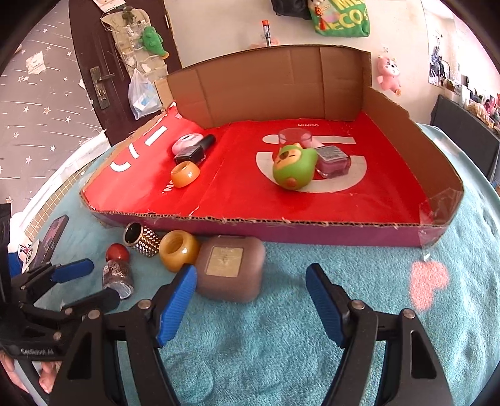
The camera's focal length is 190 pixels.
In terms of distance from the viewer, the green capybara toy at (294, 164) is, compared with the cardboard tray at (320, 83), closer.
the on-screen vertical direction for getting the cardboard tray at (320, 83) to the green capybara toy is down
